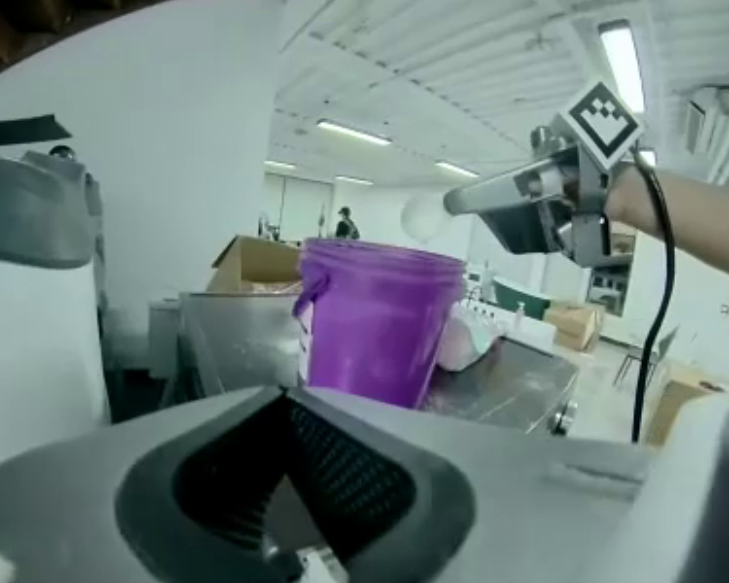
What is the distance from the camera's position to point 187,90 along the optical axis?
3.393 feet

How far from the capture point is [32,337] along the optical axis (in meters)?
0.151

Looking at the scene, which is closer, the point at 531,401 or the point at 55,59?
the point at 531,401

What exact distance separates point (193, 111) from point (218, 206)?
1.734 feet

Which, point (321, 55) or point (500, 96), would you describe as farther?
point (500, 96)

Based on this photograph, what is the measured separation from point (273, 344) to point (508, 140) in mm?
4599

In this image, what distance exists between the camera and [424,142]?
14.109ft

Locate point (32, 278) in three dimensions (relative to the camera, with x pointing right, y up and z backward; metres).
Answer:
(-0.267, -0.002, -0.144)

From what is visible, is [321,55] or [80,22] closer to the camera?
[80,22]

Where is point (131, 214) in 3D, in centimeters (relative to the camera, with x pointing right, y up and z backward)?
(-108.4, 33.9, -105.9)

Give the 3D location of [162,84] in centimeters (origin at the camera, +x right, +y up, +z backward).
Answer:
(-90.2, 97.0, -93.4)

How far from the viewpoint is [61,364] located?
0.186 m

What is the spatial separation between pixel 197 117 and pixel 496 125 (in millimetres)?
3639

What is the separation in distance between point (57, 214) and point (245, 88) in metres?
1.533

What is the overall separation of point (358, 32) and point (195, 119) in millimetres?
1628

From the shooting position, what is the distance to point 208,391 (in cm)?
26.3

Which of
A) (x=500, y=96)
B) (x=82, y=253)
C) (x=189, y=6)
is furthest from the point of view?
(x=500, y=96)

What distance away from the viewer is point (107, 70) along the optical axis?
0.728 m

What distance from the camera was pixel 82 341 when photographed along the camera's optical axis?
221 mm

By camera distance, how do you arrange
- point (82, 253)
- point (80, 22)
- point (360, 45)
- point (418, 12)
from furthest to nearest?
1. point (360, 45)
2. point (418, 12)
3. point (80, 22)
4. point (82, 253)

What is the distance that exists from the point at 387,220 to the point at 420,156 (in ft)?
5.572

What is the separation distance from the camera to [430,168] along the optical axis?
5.481 meters

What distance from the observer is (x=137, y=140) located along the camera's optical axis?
37.56 inches
